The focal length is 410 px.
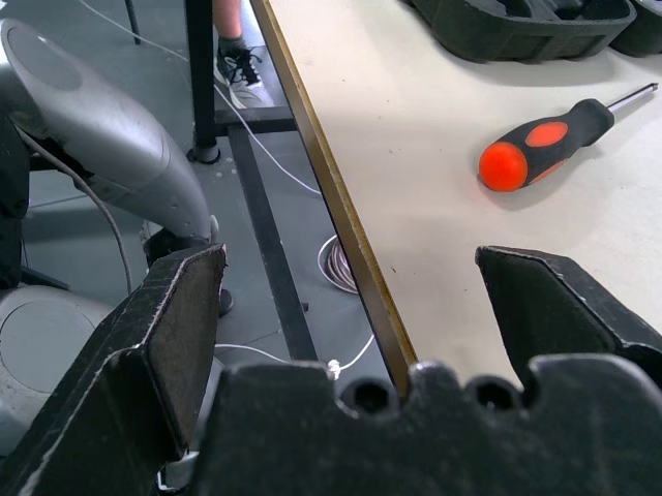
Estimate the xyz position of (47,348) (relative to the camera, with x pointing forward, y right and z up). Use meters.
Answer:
(0.258, -0.178, -0.066)

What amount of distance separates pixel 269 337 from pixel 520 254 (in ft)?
2.65

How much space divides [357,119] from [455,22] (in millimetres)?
98

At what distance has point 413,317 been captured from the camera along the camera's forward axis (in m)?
0.14

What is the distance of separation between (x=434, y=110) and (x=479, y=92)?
0.04 meters

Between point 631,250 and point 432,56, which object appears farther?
point 432,56

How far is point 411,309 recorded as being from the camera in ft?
0.46

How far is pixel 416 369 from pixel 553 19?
10.31 inches

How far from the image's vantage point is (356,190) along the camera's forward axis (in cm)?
16.7

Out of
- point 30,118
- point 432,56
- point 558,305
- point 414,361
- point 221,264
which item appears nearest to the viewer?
point 558,305

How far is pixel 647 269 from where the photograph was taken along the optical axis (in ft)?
0.58

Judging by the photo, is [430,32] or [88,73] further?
[88,73]

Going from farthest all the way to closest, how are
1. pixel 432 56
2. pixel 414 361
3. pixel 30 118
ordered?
pixel 30 118 > pixel 432 56 > pixel 414 361

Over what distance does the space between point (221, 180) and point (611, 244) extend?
2.955 feet

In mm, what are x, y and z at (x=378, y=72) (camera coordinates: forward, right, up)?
(214, 27, 90)

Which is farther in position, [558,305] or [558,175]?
[558,175]

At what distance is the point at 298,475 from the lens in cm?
4.1

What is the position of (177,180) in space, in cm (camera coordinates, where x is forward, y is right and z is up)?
(45.6, -16.6, 7.2)

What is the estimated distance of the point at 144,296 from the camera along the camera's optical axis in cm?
6.8

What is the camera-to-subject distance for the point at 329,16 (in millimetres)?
233

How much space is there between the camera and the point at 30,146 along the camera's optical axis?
1.040 ft

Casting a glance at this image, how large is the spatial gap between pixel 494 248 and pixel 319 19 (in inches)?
7.39

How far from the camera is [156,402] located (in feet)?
0.20
